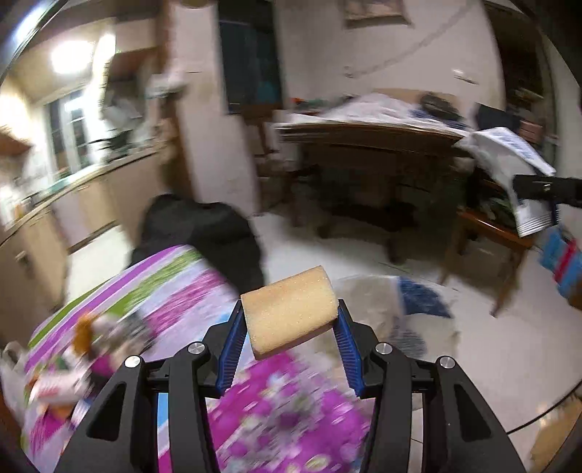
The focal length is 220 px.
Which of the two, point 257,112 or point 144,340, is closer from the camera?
point 144,340

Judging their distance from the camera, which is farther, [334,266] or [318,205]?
[318,205]

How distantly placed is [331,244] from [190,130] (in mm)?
1213

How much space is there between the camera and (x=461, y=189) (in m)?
1.101

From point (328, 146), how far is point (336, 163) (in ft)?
0.294

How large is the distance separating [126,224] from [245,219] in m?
0.937

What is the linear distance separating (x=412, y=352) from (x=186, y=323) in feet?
1.368

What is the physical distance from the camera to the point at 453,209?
4.020 feet

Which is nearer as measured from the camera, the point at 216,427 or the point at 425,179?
the point at 216,427

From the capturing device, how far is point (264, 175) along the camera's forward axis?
5.584ft

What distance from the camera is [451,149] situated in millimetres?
566

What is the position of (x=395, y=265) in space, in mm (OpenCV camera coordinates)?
(591, 97, 1150)

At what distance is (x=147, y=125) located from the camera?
1580 millimetres

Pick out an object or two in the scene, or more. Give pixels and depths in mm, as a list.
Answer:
- tan rectangular sponge block [291, 309]: 109 mm

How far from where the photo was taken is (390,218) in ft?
3.963

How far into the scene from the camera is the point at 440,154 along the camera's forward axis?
1.896ft

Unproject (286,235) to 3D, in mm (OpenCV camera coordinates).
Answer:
(-23, -90, 1570)

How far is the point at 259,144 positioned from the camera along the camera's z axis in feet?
5.492
